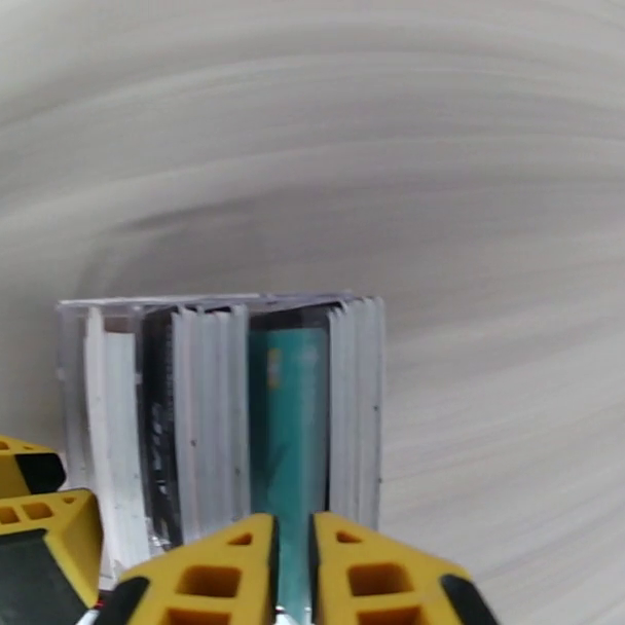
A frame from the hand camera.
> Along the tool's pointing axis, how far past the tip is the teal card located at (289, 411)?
0.026m
